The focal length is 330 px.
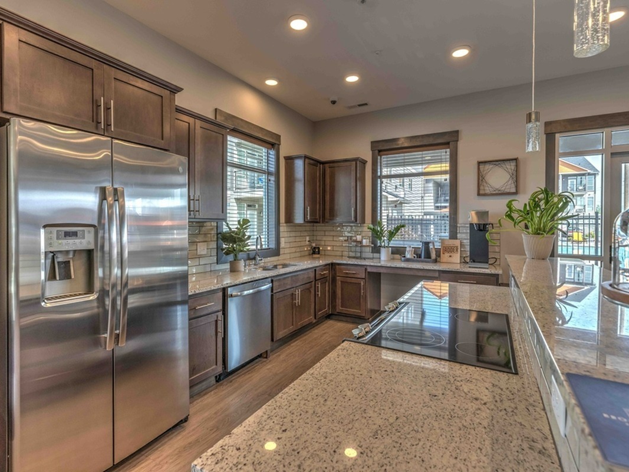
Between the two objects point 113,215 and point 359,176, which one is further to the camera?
point 359,176

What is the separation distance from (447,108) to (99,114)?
165 inches

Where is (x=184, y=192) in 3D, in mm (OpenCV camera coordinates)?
(-920, -310, 2324)

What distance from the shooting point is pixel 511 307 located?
2.10m

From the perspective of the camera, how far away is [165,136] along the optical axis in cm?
238

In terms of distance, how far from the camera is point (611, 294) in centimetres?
72

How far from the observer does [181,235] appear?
228cm

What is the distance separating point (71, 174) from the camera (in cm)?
169

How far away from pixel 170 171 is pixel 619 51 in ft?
14.4

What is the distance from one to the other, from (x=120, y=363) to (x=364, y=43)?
329 centimetres

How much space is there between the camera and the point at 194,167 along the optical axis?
2952mm

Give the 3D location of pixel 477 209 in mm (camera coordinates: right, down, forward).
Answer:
(2152, -355, 4435)

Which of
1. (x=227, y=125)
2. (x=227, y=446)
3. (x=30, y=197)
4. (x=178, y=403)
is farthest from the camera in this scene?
(x=227, y=125)

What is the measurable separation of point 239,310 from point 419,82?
3.38m

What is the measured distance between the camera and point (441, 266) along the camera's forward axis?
4.13 metres

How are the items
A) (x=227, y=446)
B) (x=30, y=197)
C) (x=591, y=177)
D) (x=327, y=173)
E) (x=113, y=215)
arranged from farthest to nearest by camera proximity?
(x=327, y=173)
(x=591, y=177)
(x=113, y=215)
(x=30, y=197)
(x=227, y=446)

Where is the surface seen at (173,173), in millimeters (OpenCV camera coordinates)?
(-963, -429, 2249)

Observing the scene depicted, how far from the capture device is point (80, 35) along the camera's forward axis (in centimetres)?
243

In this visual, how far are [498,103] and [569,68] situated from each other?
2.44 ft

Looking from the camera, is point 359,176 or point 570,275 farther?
point 359,176

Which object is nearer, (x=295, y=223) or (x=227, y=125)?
(x=227, y=125)

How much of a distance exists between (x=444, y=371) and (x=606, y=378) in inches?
25.8

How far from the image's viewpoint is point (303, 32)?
2.99 meters
